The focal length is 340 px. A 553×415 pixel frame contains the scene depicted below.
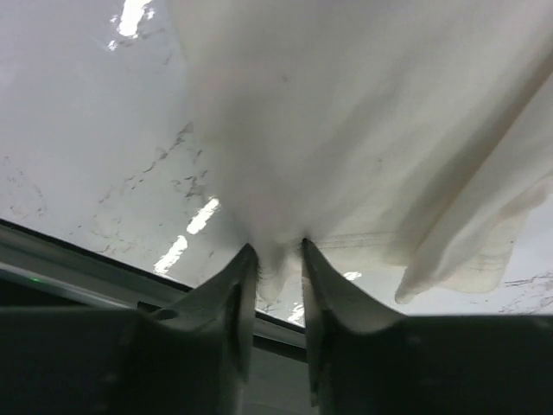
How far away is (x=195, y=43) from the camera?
93mm

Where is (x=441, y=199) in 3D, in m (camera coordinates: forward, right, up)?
(0.136, 0.065, 0.004)

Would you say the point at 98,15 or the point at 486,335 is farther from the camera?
the point at 98,15

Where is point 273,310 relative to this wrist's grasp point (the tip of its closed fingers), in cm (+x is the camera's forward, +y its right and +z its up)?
(3.5, -0.3, -3.7)

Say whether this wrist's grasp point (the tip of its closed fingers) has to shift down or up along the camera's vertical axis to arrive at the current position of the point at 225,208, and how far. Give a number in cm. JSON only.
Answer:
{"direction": "up", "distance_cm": 1.9}

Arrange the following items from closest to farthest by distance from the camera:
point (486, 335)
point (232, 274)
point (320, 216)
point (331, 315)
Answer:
point (486, 335) < point (331, 315) < point (232, 274) < point (320, 216)

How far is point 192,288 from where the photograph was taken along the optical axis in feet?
0.550

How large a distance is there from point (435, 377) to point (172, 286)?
152 millimetres

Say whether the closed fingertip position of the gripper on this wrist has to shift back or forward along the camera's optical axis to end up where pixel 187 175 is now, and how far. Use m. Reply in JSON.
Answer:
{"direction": "back", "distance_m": 0.027}

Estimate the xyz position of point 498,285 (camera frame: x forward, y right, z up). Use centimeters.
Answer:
(17.8, 11.6, -4.1)

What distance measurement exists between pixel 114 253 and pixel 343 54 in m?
0.122

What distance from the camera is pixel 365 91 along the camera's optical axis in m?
0.105

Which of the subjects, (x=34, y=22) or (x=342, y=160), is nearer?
(x=34, y=22)

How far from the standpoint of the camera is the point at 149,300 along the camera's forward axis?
17.2 centimetres

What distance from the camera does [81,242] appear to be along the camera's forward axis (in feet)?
0.466

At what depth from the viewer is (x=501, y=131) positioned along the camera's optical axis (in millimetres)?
117

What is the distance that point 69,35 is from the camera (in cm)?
9.0

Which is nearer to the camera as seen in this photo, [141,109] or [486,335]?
[486,335]

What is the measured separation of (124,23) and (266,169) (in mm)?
60

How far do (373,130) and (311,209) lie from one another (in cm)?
4.0

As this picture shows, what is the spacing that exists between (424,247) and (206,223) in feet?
0.315

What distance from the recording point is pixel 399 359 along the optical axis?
0.109 feet

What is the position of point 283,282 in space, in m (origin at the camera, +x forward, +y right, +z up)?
(0.167, 0.001, -0.036)

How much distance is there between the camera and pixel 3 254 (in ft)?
0.470

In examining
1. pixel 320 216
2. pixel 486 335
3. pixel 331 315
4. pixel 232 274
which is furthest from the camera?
pixel 320 216

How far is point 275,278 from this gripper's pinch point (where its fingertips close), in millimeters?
20
